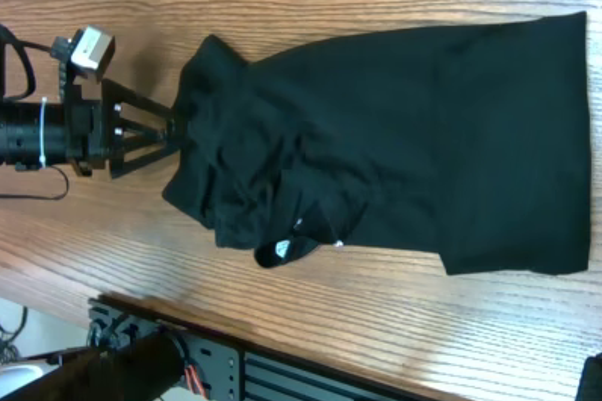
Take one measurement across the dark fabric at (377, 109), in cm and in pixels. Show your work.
Physical size ≈ 18.1 cm
Edge pixels: (377, 34), (377, 245)
Size in the image = 245 - 34 = 211 px
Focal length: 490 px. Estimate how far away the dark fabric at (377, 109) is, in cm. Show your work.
Distance from the camera = focal length × physical size / size in the image = 490 × 18.1 / 211 = 42.0 cm
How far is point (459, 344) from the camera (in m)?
0.428
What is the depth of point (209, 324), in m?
0.561
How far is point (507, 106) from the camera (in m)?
0.365
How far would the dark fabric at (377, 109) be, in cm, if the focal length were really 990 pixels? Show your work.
Distance from the camera = focal length × physical size / size in the image = 990 × 18.1 / 211 = 84.9 cm
